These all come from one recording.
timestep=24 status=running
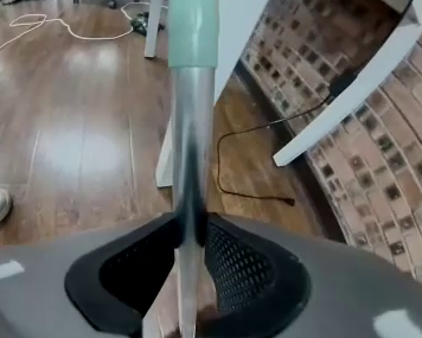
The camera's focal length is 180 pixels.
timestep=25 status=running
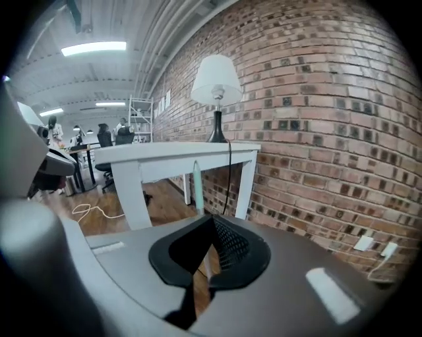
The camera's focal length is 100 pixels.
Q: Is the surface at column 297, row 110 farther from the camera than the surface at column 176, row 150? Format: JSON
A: {"value": true}
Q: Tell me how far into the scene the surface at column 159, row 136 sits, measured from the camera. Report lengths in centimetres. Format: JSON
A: {"value_cm": 191.1}
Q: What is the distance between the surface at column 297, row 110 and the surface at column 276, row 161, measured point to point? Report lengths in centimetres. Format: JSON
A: {"value_cm": 27.7}
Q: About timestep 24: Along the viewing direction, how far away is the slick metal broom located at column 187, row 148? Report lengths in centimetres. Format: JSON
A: {"value_cm": 9.1}
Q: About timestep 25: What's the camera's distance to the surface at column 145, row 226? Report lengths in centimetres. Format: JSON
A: {"value_cm": 18.6}
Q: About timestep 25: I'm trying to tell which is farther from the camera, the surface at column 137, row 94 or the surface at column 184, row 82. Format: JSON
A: {"value": "surface at column 137, row 94"}
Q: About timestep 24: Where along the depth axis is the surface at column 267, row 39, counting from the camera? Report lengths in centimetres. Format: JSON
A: {"value_cm": 74.9}
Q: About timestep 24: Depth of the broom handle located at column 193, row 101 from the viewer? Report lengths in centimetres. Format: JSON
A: {"value_cm": 7.8}
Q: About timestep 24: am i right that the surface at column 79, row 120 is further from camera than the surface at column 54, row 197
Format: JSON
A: {"value": true}
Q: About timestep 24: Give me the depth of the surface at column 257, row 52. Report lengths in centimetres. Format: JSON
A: {"value_cm": 83.3}
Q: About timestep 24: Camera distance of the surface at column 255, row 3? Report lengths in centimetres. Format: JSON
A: {"value_cm": 12.9}
